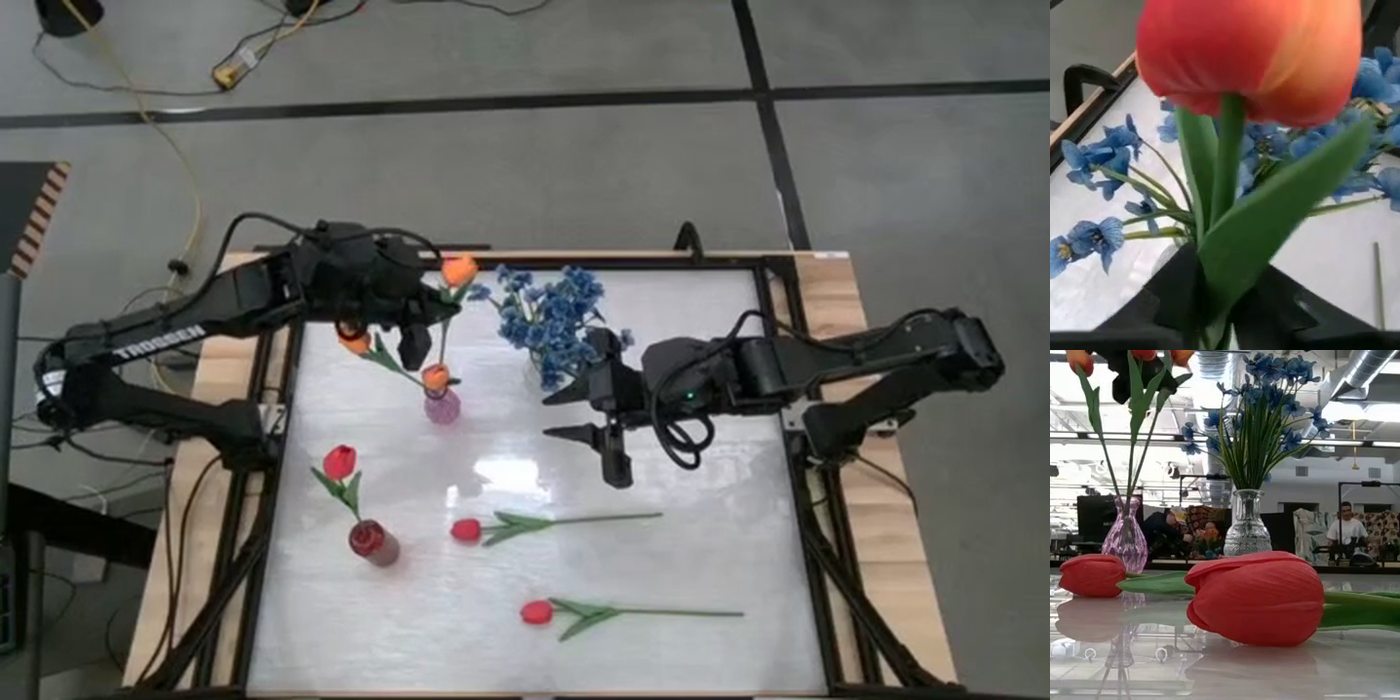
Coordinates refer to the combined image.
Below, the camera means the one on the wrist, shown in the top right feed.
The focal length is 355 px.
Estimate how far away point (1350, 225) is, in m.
0.520
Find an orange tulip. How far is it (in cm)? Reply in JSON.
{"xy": [1249, 55], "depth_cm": 6.8}
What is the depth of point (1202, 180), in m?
0.098
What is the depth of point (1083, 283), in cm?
40.6
